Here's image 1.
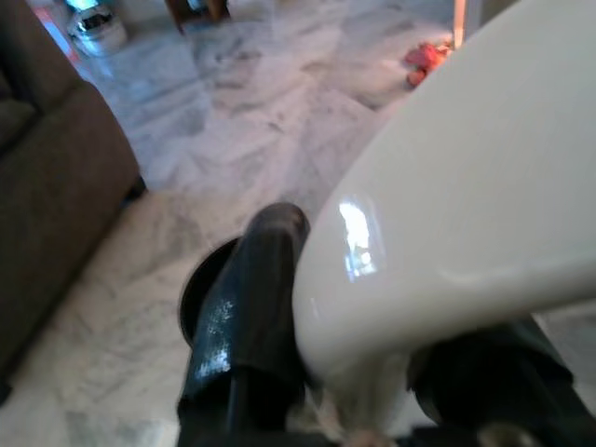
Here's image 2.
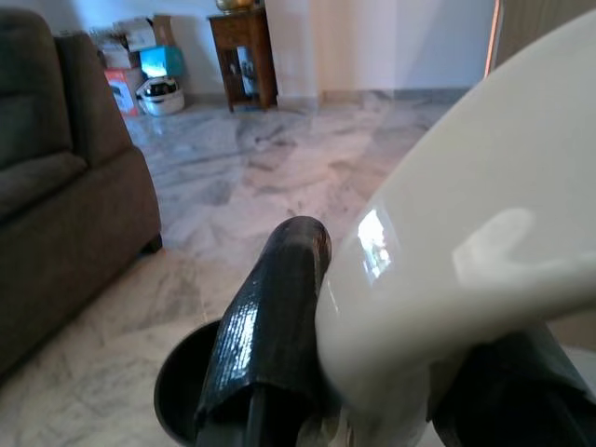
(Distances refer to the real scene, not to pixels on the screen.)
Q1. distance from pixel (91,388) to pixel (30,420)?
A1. 0.155 meters

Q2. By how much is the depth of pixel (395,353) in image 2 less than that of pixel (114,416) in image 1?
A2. 0.836 meters

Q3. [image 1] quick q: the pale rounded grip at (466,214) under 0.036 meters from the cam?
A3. no

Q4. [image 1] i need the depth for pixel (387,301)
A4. 0.061 meters

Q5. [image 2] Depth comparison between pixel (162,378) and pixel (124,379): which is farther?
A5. pixel (124,379)

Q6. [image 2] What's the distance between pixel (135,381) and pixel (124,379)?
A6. 0.037 meters

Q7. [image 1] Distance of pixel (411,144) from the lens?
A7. 0.064 meters

